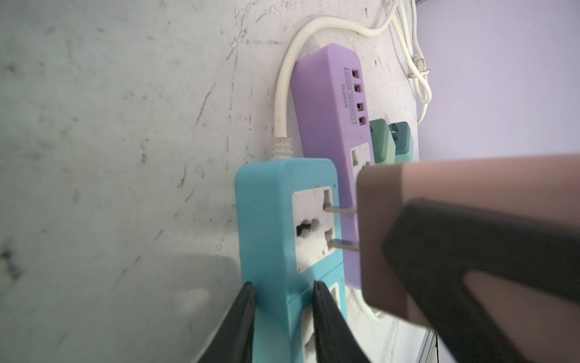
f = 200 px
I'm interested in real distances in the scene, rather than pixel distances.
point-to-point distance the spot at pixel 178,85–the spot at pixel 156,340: 9.4 centimetres
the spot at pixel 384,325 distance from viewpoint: 24.5 centimetres
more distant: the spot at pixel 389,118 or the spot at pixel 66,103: the spot at pixel 389,118
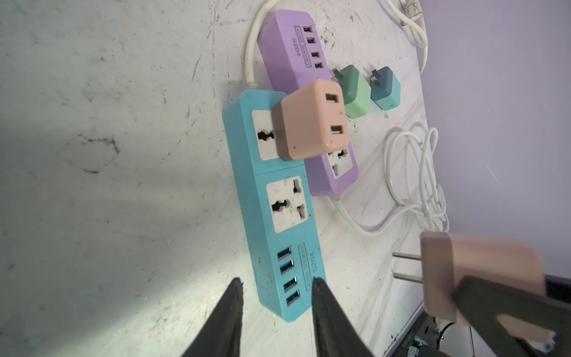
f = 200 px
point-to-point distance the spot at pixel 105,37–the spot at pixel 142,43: 1.9 centimetres
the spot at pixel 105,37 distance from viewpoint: 12.0 centimetres
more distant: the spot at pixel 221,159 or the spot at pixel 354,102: the spot at pixel 354,102
